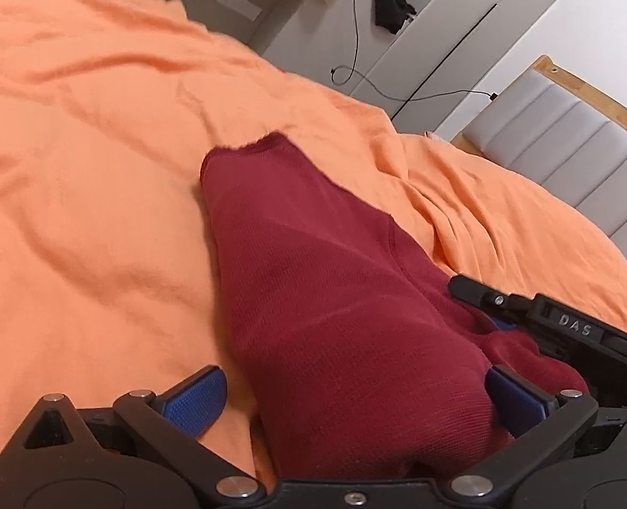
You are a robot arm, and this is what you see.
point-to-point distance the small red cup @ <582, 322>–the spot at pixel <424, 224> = Not in this picture.
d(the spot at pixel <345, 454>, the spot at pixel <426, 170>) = 24 inches.
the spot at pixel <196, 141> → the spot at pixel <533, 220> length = 22 inches.
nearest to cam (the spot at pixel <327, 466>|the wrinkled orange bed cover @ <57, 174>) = The spot at pixel <327, 466>.
